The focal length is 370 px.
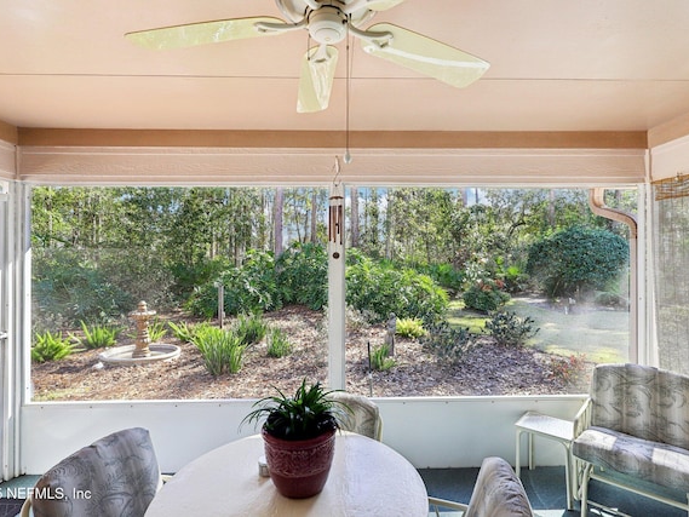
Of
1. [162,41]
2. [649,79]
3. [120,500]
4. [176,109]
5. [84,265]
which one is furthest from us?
[84,265]

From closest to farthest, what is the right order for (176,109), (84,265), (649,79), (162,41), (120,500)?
(162,41)
(120,500)
(649,79)
(176,109)
(84,265)

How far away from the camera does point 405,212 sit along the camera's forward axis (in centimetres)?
289

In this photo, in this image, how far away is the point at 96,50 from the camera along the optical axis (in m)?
1.69

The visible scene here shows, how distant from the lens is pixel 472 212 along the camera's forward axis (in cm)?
289

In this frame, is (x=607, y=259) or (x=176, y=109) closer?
(x=176, y=109)

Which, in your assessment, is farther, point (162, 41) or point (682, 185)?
point (682, 185)

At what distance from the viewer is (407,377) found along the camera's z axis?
2.87 meters

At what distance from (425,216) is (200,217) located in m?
1.73

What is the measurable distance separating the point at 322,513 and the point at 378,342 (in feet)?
5.48

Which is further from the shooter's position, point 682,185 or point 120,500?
point 682,185

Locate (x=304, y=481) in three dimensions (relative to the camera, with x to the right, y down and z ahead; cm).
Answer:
(-14, 79, 133)

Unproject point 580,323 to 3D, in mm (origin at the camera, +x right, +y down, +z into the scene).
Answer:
(1848, 512, 2913)

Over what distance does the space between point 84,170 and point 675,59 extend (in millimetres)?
3594

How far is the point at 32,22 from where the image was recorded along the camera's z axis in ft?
4.93

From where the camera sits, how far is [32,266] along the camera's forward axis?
9.05ft

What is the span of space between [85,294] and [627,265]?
13.6 feet

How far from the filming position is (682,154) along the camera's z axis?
2.47 metres

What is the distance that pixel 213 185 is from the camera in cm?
278

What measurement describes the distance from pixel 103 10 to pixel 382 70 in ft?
3.94

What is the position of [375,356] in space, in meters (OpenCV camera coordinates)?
(0.24, 0.76, 2.87)

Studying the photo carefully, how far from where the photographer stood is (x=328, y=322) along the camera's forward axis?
9.34 feet

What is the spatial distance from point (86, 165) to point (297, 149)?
1.52m
